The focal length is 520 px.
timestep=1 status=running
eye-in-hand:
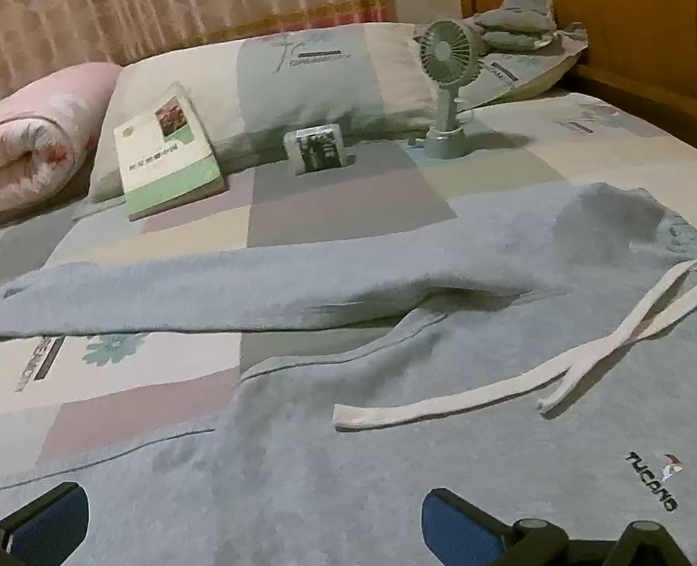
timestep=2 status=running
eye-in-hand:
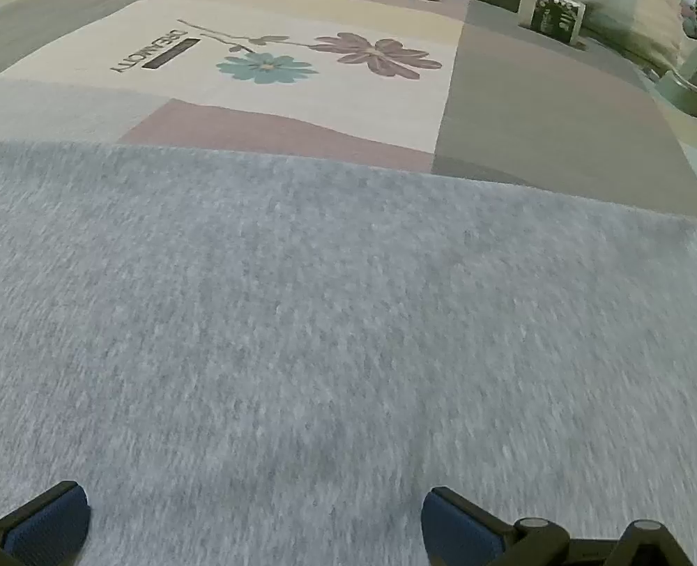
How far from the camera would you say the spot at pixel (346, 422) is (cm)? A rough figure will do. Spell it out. sixteen centimetres
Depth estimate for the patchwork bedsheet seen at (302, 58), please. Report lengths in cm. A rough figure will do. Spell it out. forty centimetres
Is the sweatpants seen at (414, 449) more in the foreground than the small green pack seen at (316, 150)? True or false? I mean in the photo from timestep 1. true
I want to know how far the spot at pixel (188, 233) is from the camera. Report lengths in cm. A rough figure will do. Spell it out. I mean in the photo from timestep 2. twenty-one centimetres
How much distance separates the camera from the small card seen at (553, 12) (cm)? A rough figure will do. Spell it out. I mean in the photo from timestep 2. fifty-eight centimetres
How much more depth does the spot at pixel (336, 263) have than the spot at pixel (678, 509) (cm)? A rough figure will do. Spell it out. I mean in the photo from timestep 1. twenty-five centimetres
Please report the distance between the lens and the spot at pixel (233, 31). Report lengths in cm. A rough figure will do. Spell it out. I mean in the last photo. forty-three centimetres
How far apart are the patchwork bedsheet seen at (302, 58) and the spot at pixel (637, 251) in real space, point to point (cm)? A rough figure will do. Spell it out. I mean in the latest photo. twenty-nine centimetres
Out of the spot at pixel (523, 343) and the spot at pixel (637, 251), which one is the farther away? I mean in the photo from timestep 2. the spot at pixel (637, 251)
